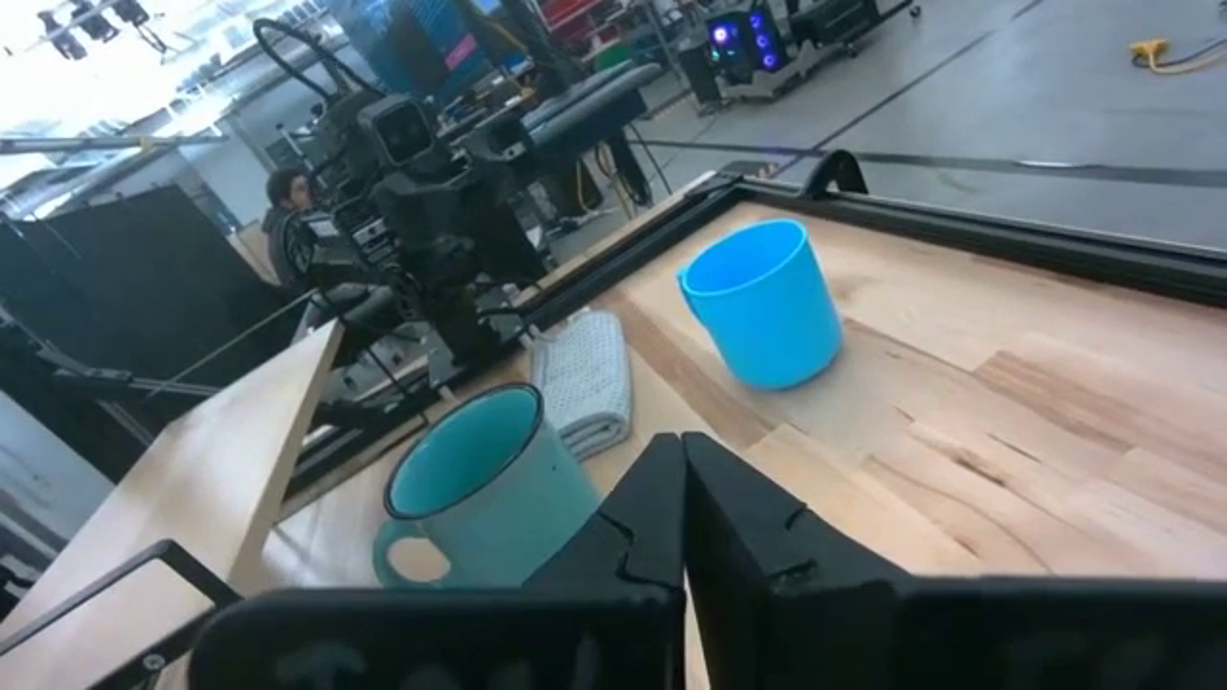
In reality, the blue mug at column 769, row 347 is 0.08 m wide.
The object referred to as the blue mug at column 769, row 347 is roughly 0.12 m long.
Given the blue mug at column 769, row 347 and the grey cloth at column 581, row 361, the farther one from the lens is the grey cloth.
